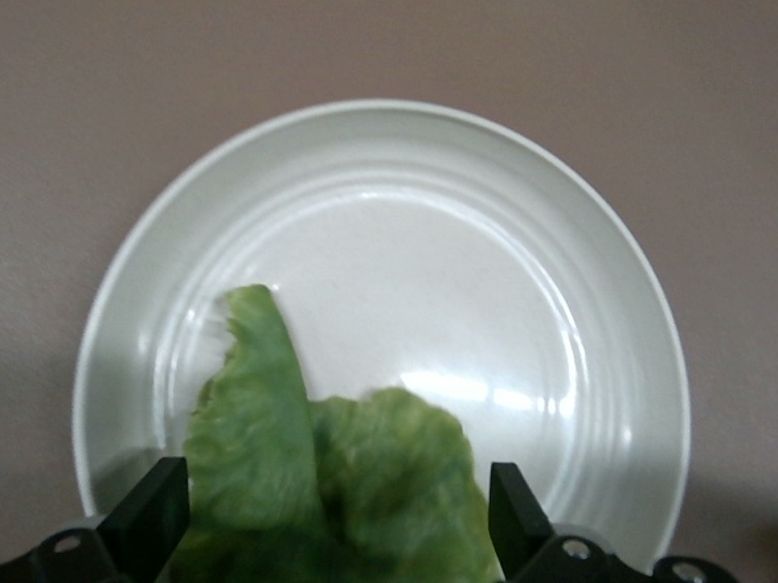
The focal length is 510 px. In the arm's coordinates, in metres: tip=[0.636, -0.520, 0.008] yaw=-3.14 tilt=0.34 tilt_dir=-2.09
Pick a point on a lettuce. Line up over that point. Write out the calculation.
Lettuce: pixel (342, 485)
Spot straight below the gripper: (339, 485)
Offset right in the image ≈ 0.001 m
Offset up in the image ≈ 0.000 m
Image right, in the arm's axes = (cos(yaw), sin(yaw)) = (cos(-3.14), sin(-3.14)) = (-1.000, -0.002)
Image up, in the arm's axes = (-sin(yaw), cos(yaw)) = (0.002, -1.000)
Move = offset right × image right + offset up × image up = 0.001 × (-1.000, -0.002) + 0.000 × (0.002, -1.000) = (-0.001, 0.000) m
Target = tip + move = (0.636, -0.520) + (-0.001, 0.000) = (0.635, -0.520) m
Length of the move = √((-0.001)² + 0.000²) = 0.001 m
Lined up before the move (within 0.02 m)? 0.001 < 0.02, so yes
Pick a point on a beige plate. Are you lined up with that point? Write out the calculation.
Beige plate: pixel (474, 274)
Spot straight below the gripper: (339, 485)
Offset right in the image ≈ 0.052 m
Offset up in the image ≈ 0.074 m
Image right, in the arm's axes = (cos(yaw), sin(yaw)) = (cos(-3.14), sin(-3.14)) = (-1.000, -0.002)
Image up, in the arm's axes = (-sin(yaw), cos(yaw)) = (0.002, -1.000)
Move = offset right × image right + offset up × image up = 0.052 × (-1.000, -0.002) + 0.074 × (0.002, -1.000) = (-0.052, -0.074) m
Target = tip + move = (0.636, -0.520) + (-0.052, -0.074) = (0.584, -0.594) m
Length of the move = √((-0.052)² + (-0.074)²) = 0.090 m
Lined up (within 0.02 m)? 0.090 ≥ 0.02, so no
